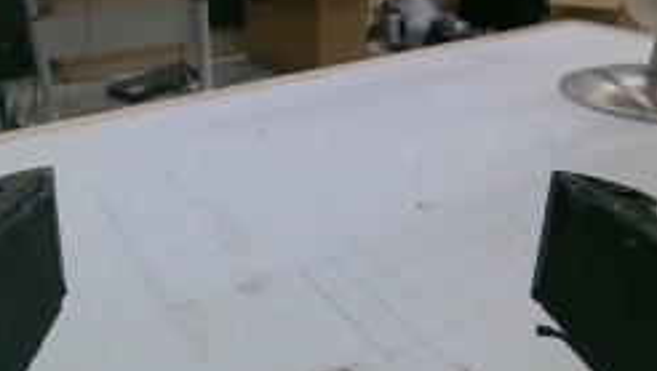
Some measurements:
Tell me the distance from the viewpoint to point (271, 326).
Approximately 27.0 cm.
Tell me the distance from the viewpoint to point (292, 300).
Approximately 28.7 cm.
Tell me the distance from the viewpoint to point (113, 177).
Approximately 39.2 cm.
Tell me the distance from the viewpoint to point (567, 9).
Approximately 276.9 cm.
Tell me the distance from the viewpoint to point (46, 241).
Approximately 8.3 cm.
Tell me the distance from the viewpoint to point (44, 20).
Approximately 182.4 cm.
